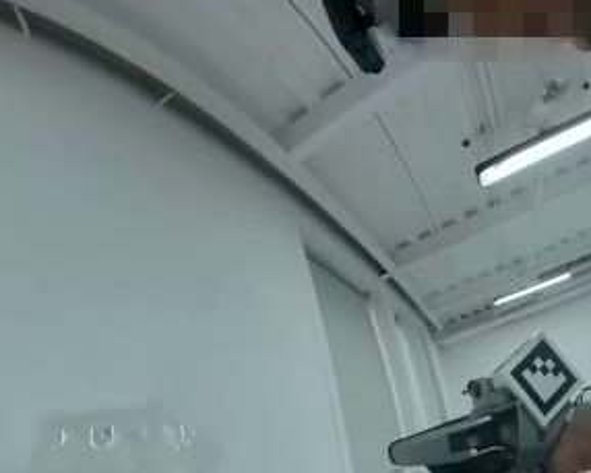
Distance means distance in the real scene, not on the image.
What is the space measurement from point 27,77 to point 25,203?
539 millimetres

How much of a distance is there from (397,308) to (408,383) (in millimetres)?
993

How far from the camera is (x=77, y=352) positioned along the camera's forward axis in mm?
499

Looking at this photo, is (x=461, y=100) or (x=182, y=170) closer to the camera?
(x=182, y=170)

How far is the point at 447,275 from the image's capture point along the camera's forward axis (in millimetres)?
3507

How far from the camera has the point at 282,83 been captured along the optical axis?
5.180ft

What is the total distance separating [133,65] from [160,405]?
1381 mm

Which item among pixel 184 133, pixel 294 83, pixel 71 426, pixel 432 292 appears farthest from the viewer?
pixel 432 292

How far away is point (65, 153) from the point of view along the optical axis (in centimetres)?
75.8

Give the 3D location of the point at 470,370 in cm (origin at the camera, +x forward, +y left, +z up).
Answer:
(383.9, -244.2, -162.9)

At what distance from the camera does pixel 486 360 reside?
3.814 meters

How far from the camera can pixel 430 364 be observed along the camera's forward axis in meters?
3.489

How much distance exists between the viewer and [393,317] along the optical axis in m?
2.858

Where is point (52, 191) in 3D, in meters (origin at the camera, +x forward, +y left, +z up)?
(0.662, 0.588, 0.156)

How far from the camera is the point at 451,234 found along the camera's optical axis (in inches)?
107.51

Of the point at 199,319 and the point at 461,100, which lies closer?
the point at 199,319

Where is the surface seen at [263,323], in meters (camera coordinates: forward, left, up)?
(1.109, 0.112, -0.312)

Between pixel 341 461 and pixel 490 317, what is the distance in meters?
3.807

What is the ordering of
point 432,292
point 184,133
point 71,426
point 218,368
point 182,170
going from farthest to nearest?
1. point 432,292
2. point 184,133
3. point 182,170
4. point 218,368
5. point 71,426

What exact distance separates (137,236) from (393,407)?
2284mm

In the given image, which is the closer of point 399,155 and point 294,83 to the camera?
point 294,83

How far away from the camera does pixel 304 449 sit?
0.928 m

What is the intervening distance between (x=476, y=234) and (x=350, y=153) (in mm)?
1393
